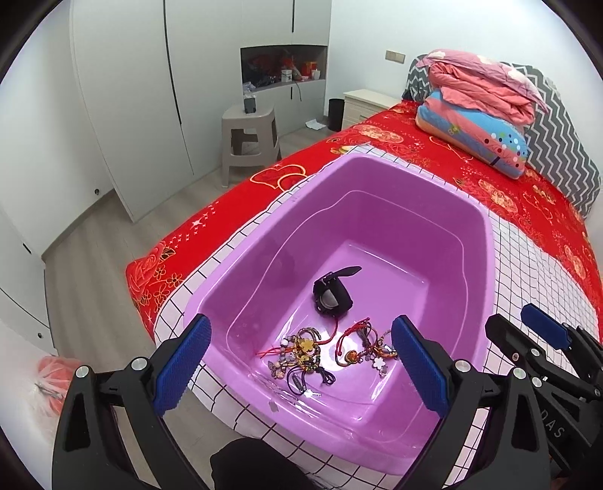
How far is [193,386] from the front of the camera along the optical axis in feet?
0.94

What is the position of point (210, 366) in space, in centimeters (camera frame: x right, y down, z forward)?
(-6.8, 8.6, 14.7)

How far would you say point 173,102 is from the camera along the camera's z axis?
3.177 ft

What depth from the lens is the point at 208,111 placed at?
3.901 ft

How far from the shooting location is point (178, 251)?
438 mm

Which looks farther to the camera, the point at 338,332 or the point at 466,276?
the point at 338,332

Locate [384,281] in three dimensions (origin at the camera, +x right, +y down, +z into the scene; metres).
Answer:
(0.152, 0.055, 0.404)

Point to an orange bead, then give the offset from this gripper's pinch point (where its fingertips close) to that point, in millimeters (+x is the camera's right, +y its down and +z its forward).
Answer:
(352, 357), offset (75, 123, 182)

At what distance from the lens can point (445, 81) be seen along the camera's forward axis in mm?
693

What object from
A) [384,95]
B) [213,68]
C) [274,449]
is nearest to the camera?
[274,449]

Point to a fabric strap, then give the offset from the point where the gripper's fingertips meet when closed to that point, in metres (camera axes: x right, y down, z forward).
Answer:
(332, 296), offset (0.045, 0.031, 0.206)

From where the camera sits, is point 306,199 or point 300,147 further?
point 300,147

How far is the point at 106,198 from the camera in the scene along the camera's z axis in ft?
4.33

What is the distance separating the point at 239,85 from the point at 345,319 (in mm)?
1587

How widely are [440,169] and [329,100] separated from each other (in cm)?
161.3

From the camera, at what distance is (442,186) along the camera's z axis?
0.29m

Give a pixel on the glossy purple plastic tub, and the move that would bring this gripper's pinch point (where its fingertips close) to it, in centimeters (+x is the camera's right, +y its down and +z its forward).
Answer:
[377,419], offset (10.0, 18.8, 10.6)

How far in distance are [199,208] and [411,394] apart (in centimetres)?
137.3

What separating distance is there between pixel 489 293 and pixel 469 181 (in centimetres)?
74.9

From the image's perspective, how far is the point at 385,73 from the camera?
1469 mm
